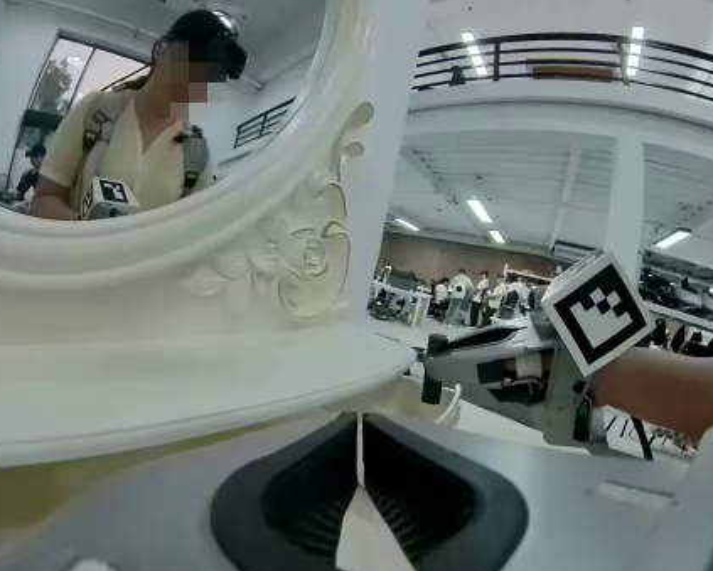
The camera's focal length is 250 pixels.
Seen from the camera, the surface at (526, 374) lies at a depth of 179 millimetres.
From the lens, the surface at (423, 63) is about 2486 millimetres away.
The surface at (258, 309) lies at a distance from the surface at (164, 223) of about 133 millimetres.
From the lens, the surface at (258, 309) is about 272 millimetres away.
